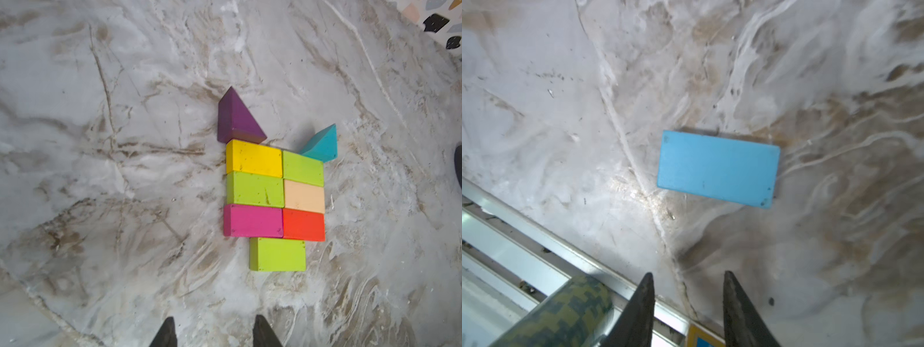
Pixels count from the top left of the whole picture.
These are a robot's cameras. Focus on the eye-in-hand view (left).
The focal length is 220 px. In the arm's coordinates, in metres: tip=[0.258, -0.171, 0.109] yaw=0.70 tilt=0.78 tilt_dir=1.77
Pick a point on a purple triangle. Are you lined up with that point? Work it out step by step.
Purple triangle: pixel (235, 116)
Spot straight below the gripper: (163, 290)
Error right in the image ≈ 0.052 m
Error up in the image ≈ 0.142 m
Image right, in the arm's axes = (cos(yaw), sin(yaw)) = (cos(0.70), sin(0.70)) = (0.765, 0.644)
Image up, in the arm's axes = (-sin(yaw), cos(yaw)) = (-0.644, 0.765)
Move = error right × image right + error up × image up = 0.052 × (0.765, 0.644) + 0.142 × (-0.644, 0.765) = (-0.052, 0.142) m
Goal = tip + move = (0.258, -0.171) + (-0.052, 0.142) = (0.206, -0.029) m
Length of the move = √((-0.052)² + 0.142²) = 0.151 m
Lined up (within 0.02 m)? 0.151 ≥ 0.02, so no
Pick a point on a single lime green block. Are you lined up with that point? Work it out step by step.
Single lime green block: pixel (278, 253)
Spot straight below the gripper: (163, 290)
Error right in the image ≈ 0.108 m
Error up in the image ≈ 0.027 m
Image right, in the arm's axes = (cos(yaw), sin(yaw)) = (cos(0.70), sin(0.70)) = (0.765, 0.644)
Image up, in the arm's axes = (-sin(yaw), cos(yaw)) = (-0.644, 0.765)
Move = error right × image right + error up × image up = 0.108 × (0.765, 0.644) + 0.027 × (-0.644, 0.765) = (0.065, 0.090) m
Goal = tip + move = (0.258, -0.171) + (0.065, 0.090) = (0.323, -0.081) m
Length of the move = √(0.065² + 0.090²) = 0.111 m
Lined up (within 0.02 m)? 0.111 ≥ 0.02, so no
